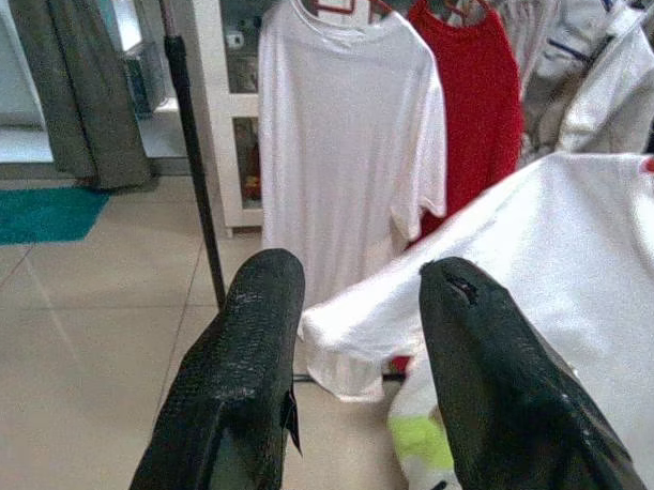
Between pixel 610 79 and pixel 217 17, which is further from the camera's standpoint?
pixel 217 17

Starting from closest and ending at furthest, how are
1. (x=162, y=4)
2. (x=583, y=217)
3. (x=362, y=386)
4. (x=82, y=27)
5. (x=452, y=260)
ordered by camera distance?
1. (x=452, y=260)
2. (x=583, y=217)
3. (x=162, y=4)
4. (x=362, y=386)
5. (x=82, y=27)

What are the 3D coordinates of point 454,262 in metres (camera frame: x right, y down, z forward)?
(0.027, 0.004, 0.092)

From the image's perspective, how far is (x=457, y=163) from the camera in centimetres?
58.2

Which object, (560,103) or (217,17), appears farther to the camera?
(217,17)

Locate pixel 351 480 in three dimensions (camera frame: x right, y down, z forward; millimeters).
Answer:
(47, 446, 828)

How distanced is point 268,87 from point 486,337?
692 millimetres

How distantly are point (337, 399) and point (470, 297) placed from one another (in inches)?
36.93

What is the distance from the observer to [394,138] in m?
0.586

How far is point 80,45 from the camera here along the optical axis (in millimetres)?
1210

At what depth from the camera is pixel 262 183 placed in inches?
32.75

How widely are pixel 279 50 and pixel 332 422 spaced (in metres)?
0.718

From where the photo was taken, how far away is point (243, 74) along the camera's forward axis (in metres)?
1.077

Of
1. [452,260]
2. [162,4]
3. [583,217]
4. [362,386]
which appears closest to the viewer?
[452,260]

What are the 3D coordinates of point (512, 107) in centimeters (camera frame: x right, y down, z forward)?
(21.5, -16.0, 50.2)

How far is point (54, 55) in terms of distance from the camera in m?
1.223

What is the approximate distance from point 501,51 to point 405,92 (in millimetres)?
118

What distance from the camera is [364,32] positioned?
548 millimetres

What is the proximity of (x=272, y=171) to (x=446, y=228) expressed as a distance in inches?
18.65

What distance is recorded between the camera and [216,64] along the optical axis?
103.5cm

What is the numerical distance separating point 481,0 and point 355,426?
78.7cm

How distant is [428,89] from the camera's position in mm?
529

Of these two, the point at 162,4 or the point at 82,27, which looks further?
the point at 82,27
